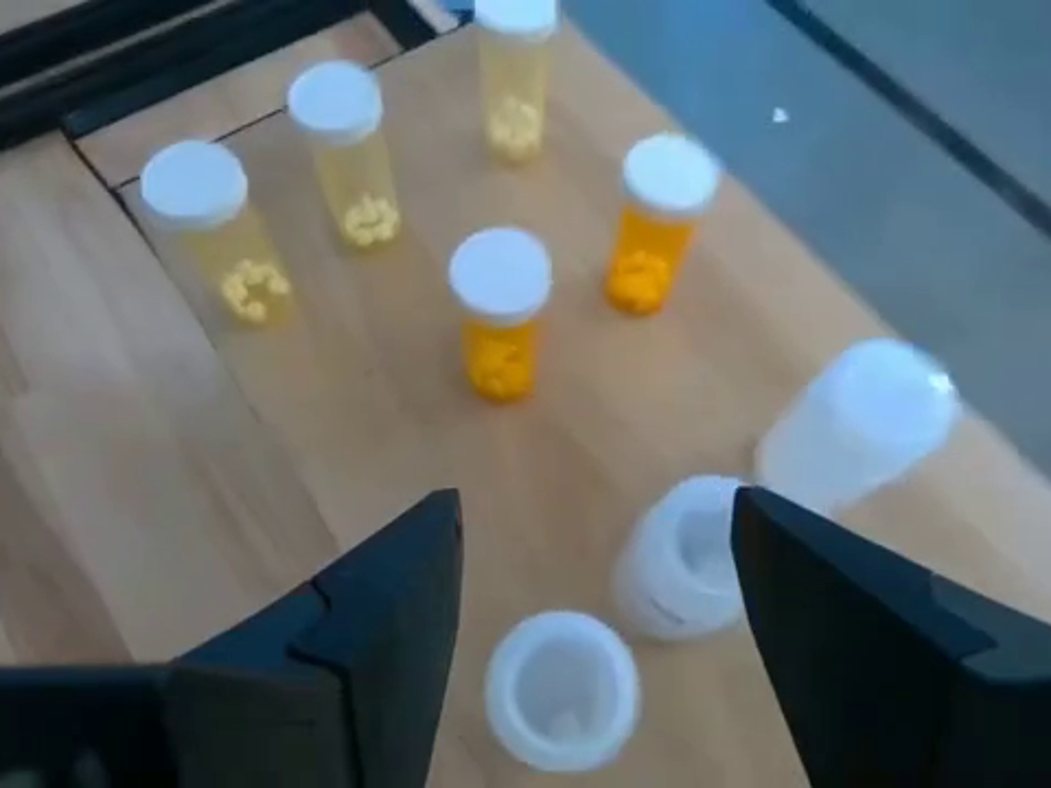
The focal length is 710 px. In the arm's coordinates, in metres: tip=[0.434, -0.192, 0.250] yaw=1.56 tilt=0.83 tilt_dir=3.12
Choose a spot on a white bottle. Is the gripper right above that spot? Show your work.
White bottle: at (870, 416)
Spot straight below the gripper: (573, 626)
Error right in the picture ≈ 0.072 m
Error up in the picture ≈ 0.041 m
Picture right, in the arm's axes = (cos(yaw), sin(yaw)) = (cos(1.56), sin(1.56)) = (0.011, 1.000)
Picture up, in the arm's axes = (-sin(yaw), cos(yaw)) = (-1.000, 0.011)
Move = error right × picture right + error up × picture up = 0.072 × (0.011, 1.000) + 0.041 × (-1.000, 0.011) = (-0.040, 0.072) m
New position = tip + move = (0.434, -0.192) + (-0.040, 0.072) = (0.394, -0.120) m
Distance to move = √((-0.040)² + 0.072²) = 0.082 m
Lined up (within 0.02 m)? 0.082 ≥ 0.02, so no
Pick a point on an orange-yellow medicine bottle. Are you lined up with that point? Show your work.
Orange-yellow medicine bottle: at (671, 165)
Spot straight below the gripper: (573, 626)
Error right in the picture ≈ 0.027 m
Error up in the picture ≈ 0.115 m
Picture right, in the arm's axes = (cos(yaw), sin(yaw)) = (cos(1.56), sin(1.56)) = (0.011, 1.000)
Picture up, in the arm's axes = (-sin(yaw), cos(yaw)) = (-1.000, 0.011)
Move = error right × picture right + error up × picture up = 0.027 × (0.011, 1.000) + 0.115 × (-1.000, 0.011) = (-0.115, 0.028) m
New position = tip + move = (0.434, -0.192) + (-0.115, 0.028) = (0.319, -0.164) m
Distance to move = √((-0.115)² + 0.028²) = 0.118 m
Lined up (within 0.02 m)? 0.118 ≥ 0.02, so no
